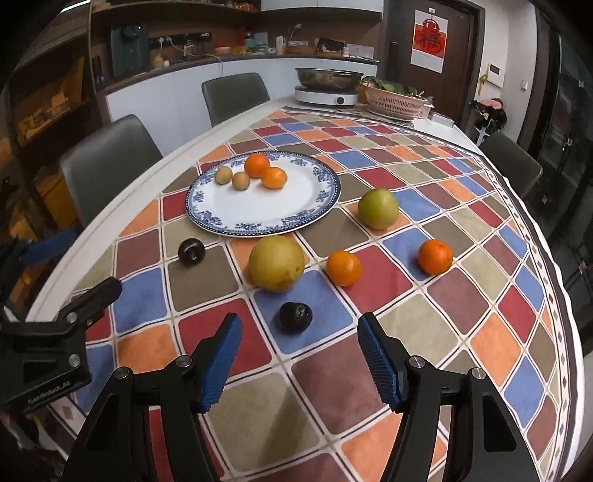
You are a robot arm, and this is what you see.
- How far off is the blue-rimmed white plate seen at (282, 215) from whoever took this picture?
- 27.2 centimetres
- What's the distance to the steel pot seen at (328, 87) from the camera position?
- 64.8 centimetres
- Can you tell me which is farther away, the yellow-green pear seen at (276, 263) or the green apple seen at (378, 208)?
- the green apple
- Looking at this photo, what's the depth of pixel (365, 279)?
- 21.7 centimetres
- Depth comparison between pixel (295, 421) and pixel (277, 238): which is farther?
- pixel (277, 238)
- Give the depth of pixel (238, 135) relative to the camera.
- 48.3 centimetres
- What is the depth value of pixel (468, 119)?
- 144.2 centimetres
